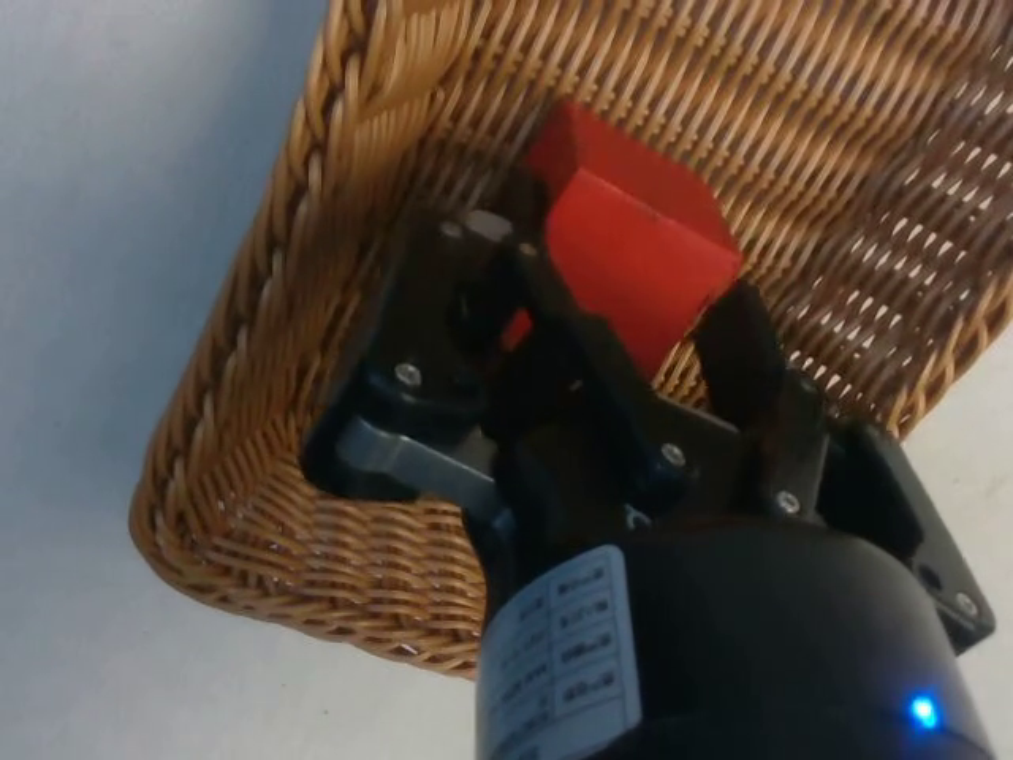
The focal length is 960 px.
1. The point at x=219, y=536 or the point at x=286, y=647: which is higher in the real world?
point at x=219, y=536
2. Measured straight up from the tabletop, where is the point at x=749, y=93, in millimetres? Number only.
16
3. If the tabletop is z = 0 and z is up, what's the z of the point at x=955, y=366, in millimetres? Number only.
66
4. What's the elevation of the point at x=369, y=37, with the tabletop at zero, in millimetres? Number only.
60
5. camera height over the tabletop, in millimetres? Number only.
274
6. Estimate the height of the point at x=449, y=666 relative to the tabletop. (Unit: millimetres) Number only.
66
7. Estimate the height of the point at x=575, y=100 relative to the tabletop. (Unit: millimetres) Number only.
16
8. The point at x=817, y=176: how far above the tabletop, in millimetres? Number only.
15
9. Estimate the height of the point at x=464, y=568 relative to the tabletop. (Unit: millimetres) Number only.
34
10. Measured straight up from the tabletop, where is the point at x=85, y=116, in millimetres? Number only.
0
